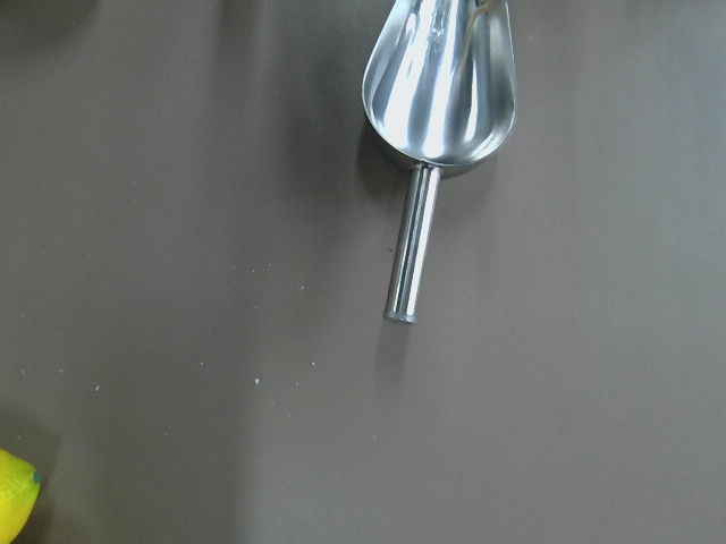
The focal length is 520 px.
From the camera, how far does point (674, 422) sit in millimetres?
356

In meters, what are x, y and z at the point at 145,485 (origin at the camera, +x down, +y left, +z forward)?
(0.132, 0.134, 0.322)

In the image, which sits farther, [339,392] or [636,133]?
[636,133]

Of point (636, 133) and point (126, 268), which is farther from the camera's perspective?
point (636, 133)

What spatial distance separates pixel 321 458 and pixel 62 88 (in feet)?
0.952

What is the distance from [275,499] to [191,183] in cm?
20.8

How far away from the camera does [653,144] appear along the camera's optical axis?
1.223ft

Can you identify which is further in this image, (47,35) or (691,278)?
(691,278)

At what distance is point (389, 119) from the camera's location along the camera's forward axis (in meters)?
0.332

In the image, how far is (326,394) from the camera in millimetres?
337

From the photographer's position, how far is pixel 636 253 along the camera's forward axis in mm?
365

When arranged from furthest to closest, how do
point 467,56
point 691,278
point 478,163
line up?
point 691,278 > point 467,56 > point 478,163

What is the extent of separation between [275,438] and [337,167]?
0.591 feet

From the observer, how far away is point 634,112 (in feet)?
1.226

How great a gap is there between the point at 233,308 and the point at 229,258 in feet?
0.106

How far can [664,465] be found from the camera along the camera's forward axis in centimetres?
35.3

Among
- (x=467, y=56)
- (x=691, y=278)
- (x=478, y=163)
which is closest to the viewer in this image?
(x=478, y=163)

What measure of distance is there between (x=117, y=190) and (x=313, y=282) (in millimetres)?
138

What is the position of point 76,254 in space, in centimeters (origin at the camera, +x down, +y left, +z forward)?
(-1.0, 18.1, 33.0)

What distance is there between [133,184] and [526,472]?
317 mm

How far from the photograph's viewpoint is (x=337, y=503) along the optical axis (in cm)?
33.1

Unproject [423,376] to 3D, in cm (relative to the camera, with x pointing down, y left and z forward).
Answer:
(7.0, -3.9, 34.3)

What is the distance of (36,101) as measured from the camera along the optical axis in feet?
1.101
